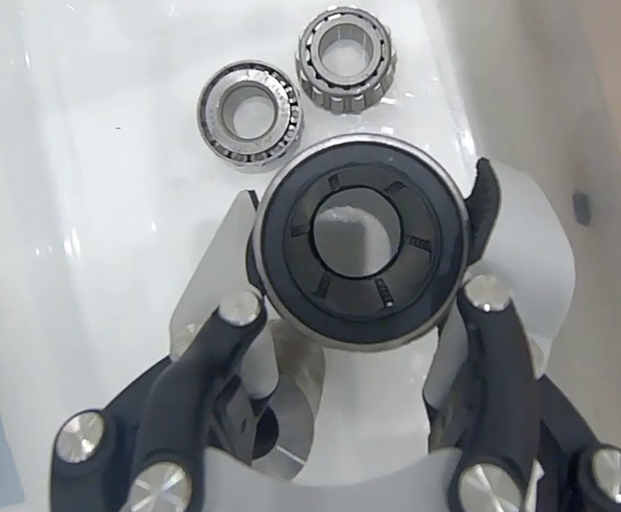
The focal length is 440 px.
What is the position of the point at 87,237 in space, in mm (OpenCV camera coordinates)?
(-90, -7, 181)

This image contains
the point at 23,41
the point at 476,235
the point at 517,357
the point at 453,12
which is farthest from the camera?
the point at 23,41

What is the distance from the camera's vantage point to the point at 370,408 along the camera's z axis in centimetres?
17.3

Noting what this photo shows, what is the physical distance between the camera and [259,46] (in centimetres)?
16.6

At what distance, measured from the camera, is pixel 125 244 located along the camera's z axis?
0.18 meters

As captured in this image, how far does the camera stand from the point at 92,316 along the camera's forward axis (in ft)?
0.60

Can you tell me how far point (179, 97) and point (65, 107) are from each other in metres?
0.05

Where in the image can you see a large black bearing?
[361, 245]

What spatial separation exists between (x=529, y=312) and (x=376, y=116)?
0.331ft

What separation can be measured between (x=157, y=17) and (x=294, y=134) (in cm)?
7.8

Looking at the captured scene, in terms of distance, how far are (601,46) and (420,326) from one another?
74 millimetres

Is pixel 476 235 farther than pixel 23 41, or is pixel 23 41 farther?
pixel 23 41

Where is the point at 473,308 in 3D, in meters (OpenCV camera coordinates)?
(0.031, 0.011, 0.084)

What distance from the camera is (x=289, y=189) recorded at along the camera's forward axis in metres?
0.10

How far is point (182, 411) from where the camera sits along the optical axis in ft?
0.25

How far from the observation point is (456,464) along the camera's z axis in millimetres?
64

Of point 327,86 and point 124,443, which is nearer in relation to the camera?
point 124,443

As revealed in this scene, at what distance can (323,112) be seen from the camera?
0.17 metres
